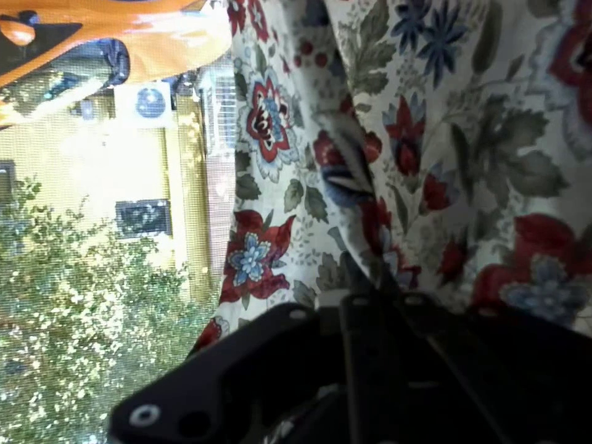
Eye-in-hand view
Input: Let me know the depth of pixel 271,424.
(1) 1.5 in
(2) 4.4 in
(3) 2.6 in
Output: (2) 4.4 in
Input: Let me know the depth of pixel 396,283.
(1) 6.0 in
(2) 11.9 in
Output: (1) 6.0 in
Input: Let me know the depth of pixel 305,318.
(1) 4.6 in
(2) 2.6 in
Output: (1) 4.6 in
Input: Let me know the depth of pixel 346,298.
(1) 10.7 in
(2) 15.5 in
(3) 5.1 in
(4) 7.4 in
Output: (3) 5.1 in
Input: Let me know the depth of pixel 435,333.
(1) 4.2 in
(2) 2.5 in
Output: (1) 4.2 in
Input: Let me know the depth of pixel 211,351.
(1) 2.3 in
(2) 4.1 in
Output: (2) 4.1 in
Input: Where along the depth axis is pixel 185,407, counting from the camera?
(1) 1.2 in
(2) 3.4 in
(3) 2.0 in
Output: (2) 3.4 in
